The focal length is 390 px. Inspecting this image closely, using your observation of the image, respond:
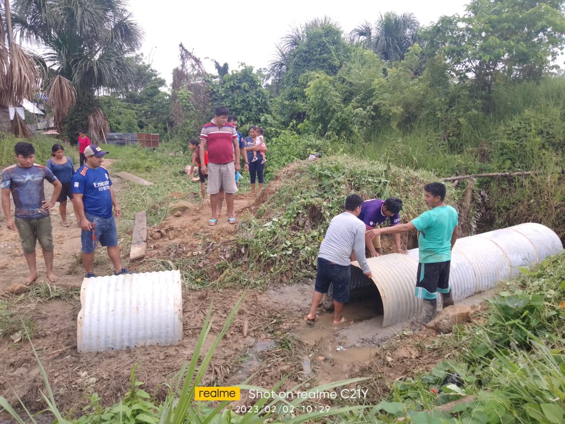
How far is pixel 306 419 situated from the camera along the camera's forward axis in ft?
6.22

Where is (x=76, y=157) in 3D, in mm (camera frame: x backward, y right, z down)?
(-16812, -8979, -2384)

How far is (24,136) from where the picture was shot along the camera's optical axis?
15000mm

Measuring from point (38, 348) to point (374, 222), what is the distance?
423 centimetres

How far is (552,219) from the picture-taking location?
8.09 meters

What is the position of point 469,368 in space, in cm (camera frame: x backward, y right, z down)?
(-312, 152, 127)

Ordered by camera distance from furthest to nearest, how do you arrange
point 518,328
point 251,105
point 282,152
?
point 251,105
point 282,152
point 518,328

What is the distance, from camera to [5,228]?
8.20m

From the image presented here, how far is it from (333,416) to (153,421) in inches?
54.2

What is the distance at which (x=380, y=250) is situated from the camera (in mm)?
6059

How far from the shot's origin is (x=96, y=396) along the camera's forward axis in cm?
304

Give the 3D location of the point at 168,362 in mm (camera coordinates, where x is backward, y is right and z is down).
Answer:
(-3877, -1146, 1513)

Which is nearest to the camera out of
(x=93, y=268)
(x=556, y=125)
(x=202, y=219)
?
(x=93, y=268)

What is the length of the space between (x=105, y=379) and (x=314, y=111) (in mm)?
11927

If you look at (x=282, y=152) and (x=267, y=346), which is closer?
(x=267, y=346)

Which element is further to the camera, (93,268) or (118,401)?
(93,268)

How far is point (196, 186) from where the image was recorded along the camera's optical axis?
40.1ft

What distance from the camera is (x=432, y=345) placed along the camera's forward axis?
3809 mm

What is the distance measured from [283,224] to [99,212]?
9.21 feet

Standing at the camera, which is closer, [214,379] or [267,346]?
[214,379]

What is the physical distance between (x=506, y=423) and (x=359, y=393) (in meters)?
1.40

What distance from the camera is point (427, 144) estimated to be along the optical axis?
10.4m

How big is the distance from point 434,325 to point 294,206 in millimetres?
3126
